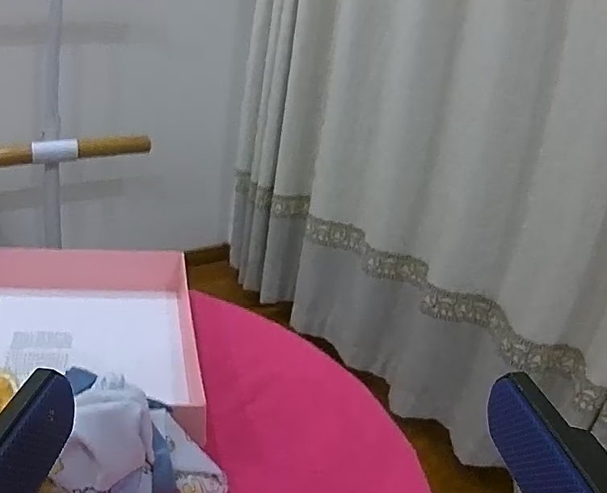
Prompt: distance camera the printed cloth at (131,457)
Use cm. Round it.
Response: About 24 centimeters.

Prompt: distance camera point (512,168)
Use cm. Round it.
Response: Somewhere near 102 centimeters.

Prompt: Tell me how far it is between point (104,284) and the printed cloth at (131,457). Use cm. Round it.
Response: Straight line: 30 centimeters.

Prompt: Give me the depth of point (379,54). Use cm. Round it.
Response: Point (379,54) sits about 126 centimeters away.

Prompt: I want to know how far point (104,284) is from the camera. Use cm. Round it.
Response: It's 51 centimeters away.

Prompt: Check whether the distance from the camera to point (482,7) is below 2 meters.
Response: Yes.

